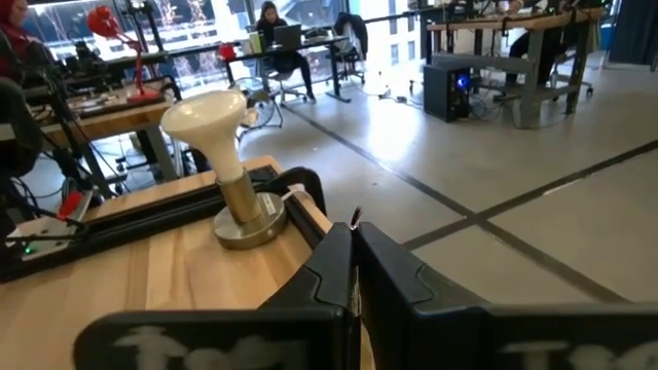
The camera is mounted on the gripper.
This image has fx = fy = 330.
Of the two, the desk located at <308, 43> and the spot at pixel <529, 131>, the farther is the desk located at <308, 43>.
